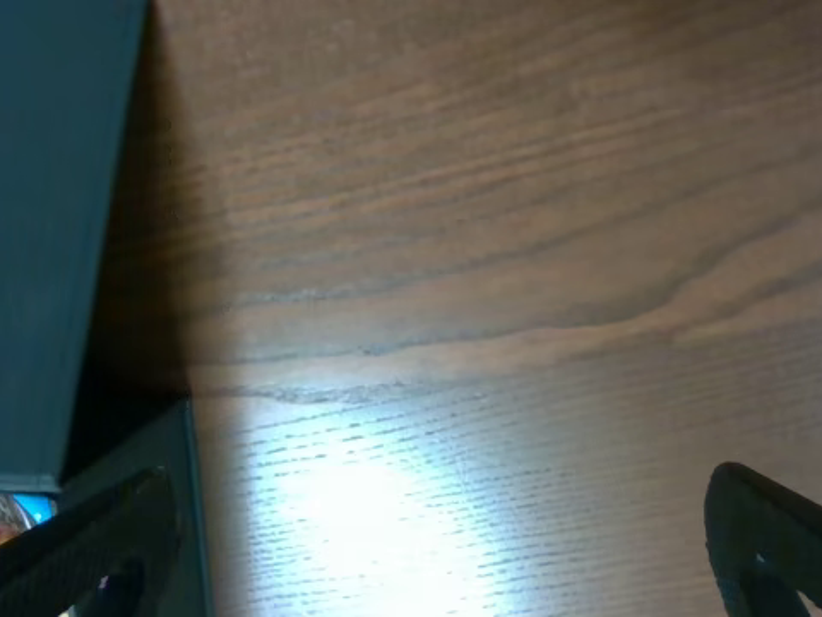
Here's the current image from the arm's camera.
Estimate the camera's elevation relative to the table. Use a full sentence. The lens's height over the table is 222 millimetres.
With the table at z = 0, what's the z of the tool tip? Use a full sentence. To bring its tips level with the table, the hand must descend 137 millimetres.
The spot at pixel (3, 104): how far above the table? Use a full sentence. Measured up from the table, the spot at pixel (3, 104) is at 32 millimetres.
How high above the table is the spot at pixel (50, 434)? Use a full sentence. Measured up from the table, the spot at pixel (50, 434) is at 74 millimetres.
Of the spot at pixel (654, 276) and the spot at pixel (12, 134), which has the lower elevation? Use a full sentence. The one that's lower is the spot at pixel (654, 276).
